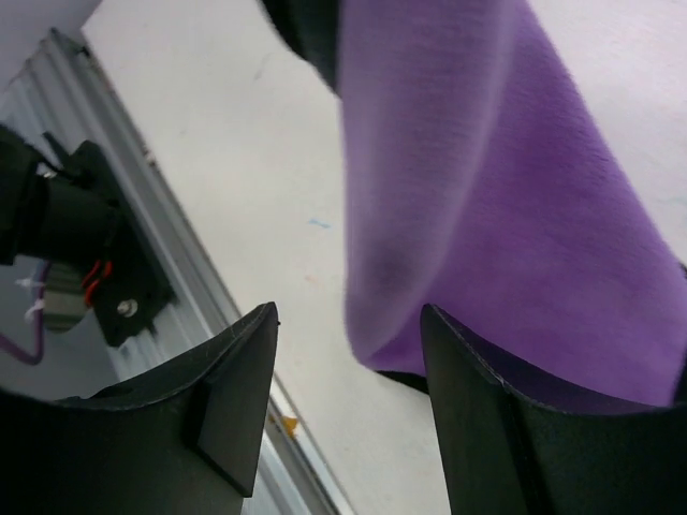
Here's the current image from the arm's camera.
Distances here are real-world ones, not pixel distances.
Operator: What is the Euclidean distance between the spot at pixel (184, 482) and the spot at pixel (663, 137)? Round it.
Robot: 25 cm
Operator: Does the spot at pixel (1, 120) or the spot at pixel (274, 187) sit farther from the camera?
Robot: The spot at pixel (1, 120)
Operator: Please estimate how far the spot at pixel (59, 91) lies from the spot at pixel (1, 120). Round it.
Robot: 11 cm
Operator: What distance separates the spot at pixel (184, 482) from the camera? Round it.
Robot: 7 cm
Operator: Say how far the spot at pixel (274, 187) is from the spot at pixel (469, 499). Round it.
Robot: 25 cm
